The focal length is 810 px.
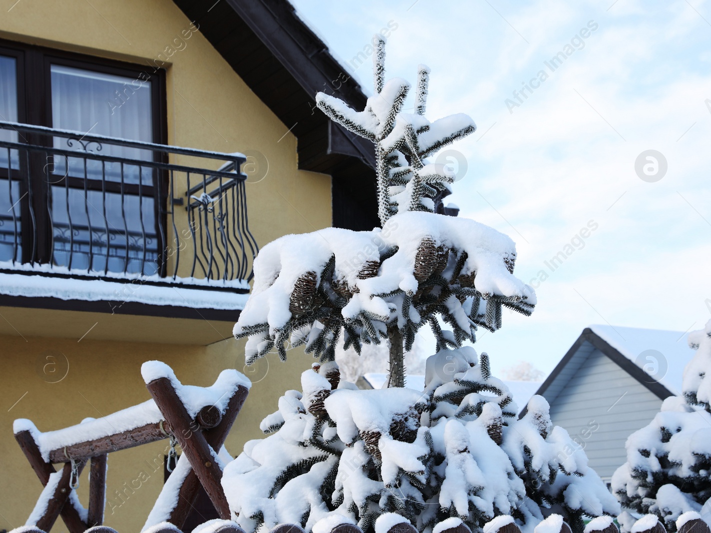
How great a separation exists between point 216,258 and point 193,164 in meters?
0.98

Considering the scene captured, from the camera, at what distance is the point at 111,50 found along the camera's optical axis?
26.4 feet

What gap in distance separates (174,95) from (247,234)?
5.37 ft

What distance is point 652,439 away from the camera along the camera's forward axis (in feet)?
12.2

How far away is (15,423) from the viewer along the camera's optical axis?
5232 mm

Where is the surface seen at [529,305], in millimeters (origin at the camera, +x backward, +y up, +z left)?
(-2430, -118, -522)

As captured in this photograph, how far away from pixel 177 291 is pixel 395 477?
5117mm

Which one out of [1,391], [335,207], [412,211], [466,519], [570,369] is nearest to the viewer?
[466,519]

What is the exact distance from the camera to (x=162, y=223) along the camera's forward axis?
26.2 feet

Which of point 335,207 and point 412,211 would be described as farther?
point 335,207

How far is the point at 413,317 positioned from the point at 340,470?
54cm

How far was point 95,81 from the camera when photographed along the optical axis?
26.7ft

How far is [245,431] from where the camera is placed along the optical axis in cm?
783

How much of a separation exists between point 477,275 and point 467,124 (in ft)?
2.21

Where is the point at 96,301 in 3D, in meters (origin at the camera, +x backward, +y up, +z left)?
(-6.66, -0.29, 2.14)

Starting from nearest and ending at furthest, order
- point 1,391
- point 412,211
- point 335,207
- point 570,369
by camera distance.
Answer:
point 412,211 < point 1,391 < point 335,207 < point 570,369

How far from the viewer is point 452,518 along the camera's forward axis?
1926 mm

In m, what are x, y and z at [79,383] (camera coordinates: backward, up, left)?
(-7.32, -1.06, 2.50)

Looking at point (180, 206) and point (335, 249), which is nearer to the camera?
point (335, 249)

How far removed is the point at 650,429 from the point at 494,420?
1628 mm

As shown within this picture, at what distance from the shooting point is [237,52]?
27.7ft

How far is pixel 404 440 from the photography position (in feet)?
7.83
